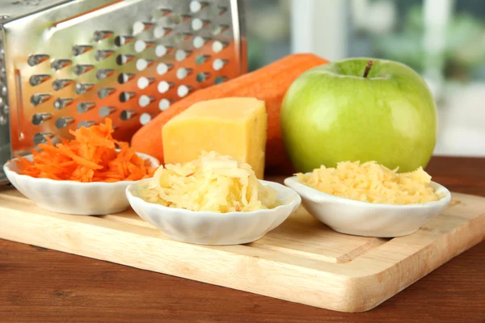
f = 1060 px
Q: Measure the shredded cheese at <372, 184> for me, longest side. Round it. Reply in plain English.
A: It's 7 centimetres long.
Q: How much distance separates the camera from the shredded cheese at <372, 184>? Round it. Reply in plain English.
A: Approximately 49 centimetres.
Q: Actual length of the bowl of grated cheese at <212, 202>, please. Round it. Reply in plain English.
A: Maybe 8 centimetres.
